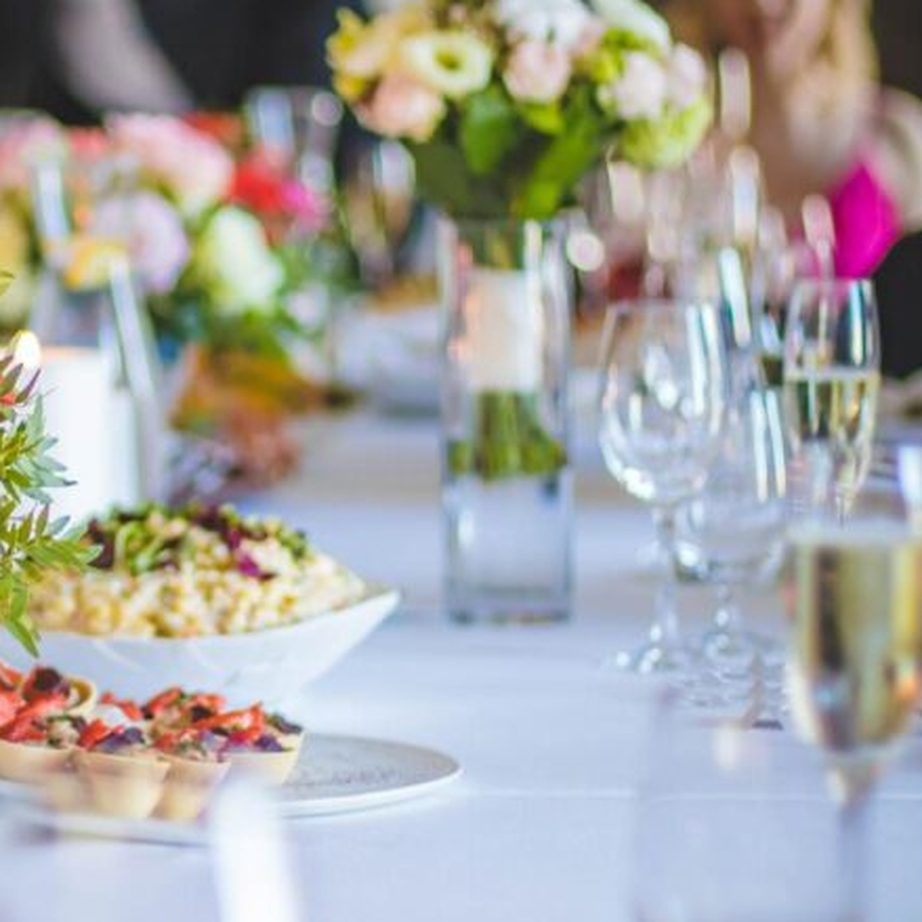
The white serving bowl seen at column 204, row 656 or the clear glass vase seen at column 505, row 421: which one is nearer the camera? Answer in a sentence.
When the white serving bowl seen at column 204, row 656 and the clear glass vase seen at column 505, row 421 are compared by distance to the camera, the closer is the white serving bowl.
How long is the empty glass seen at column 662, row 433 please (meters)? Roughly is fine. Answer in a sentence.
At full length, the empty glass seen at column 662, row 433 measures close to 0.2 metres.
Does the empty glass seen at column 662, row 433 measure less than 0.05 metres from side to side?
No.
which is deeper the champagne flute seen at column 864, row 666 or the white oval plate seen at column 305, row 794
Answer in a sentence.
For the champagne flute seen at column 864, row 666 versus the white oval plate seen at column 305, row 794, the deeper object is the white oval plate.
